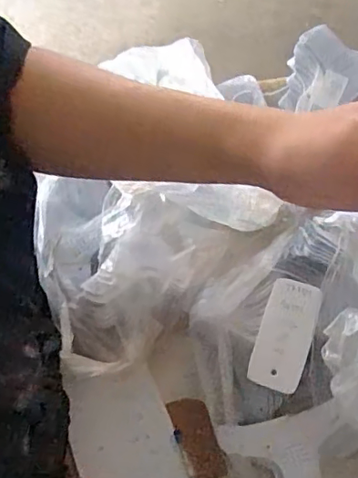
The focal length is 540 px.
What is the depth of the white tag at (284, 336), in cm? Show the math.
Opposite edges: (301, 282), (269, 389)
True size ~ 10.7 cm
Size in pixels = sqrt((301 - 269)**2 + (389 - 282)**2) = 112 px
Distance from the camera = focal length * true size / size in pixels = 540 * 10.7 / 112 = 51.6 cm
